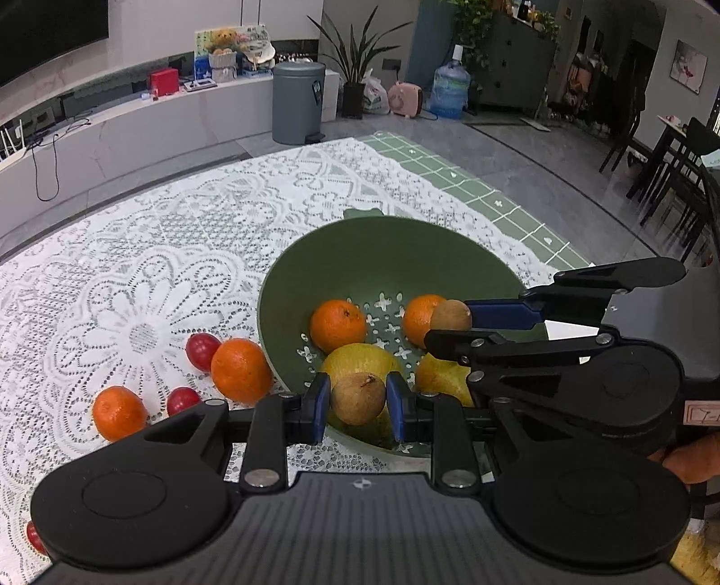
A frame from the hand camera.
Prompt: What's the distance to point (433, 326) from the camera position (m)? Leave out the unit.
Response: 0.201

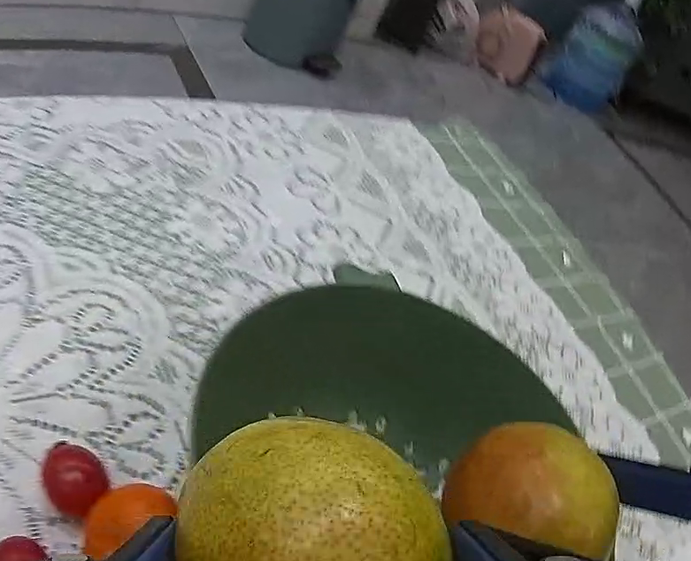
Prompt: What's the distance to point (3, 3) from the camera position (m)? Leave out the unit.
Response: 1.374

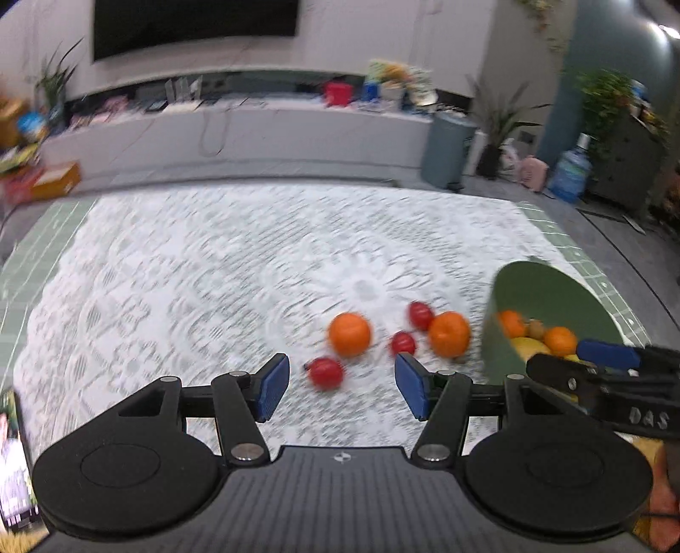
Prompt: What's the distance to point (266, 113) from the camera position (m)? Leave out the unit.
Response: 1.449

